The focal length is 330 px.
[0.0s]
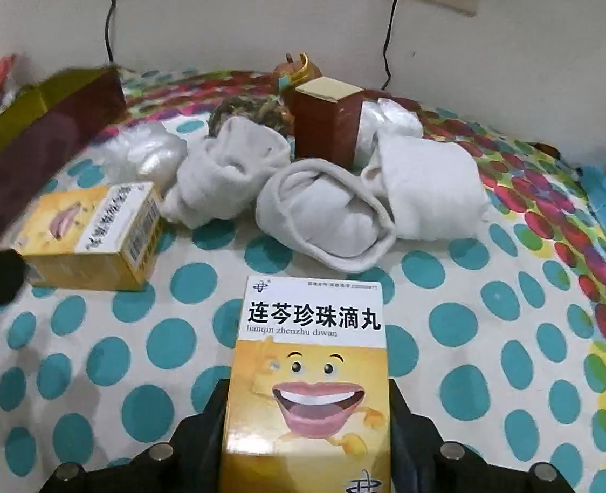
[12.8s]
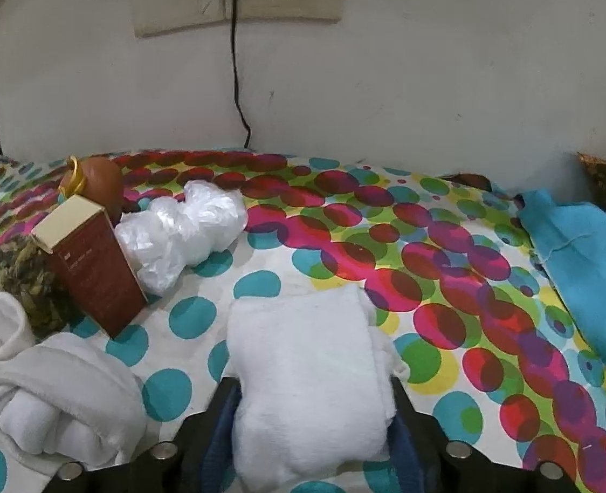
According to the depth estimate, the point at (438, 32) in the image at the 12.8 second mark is 19 cm from the camera.
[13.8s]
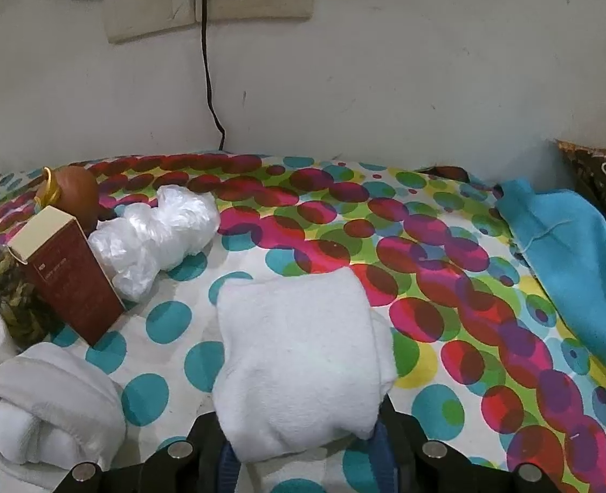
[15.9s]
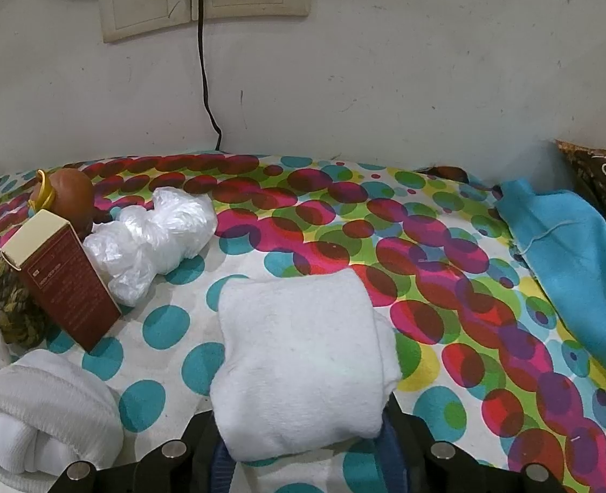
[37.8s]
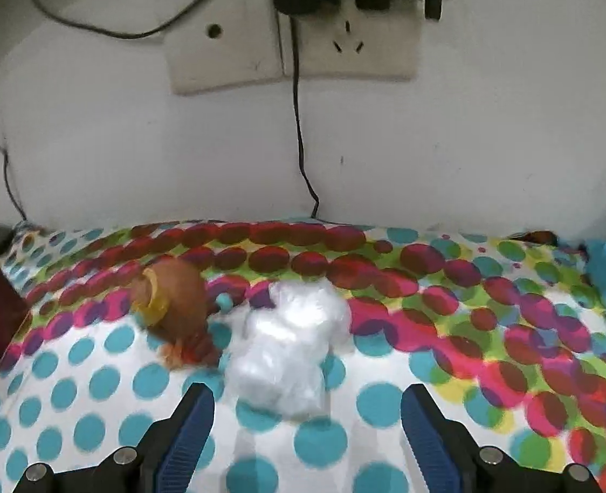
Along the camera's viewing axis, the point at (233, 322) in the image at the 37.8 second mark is 19 cm out.
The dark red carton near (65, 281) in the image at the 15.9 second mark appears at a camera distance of 11 cm.
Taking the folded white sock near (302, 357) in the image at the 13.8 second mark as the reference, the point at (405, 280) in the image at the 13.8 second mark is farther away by 8 cm.
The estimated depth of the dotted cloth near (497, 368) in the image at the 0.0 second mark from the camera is 13 cm.
